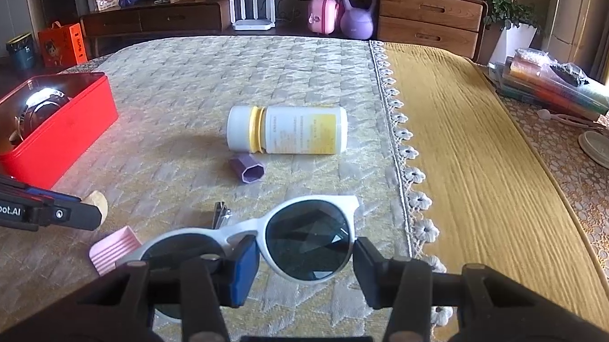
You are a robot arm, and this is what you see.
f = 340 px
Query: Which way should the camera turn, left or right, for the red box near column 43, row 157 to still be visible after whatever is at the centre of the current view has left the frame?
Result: left
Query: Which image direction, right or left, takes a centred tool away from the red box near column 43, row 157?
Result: right
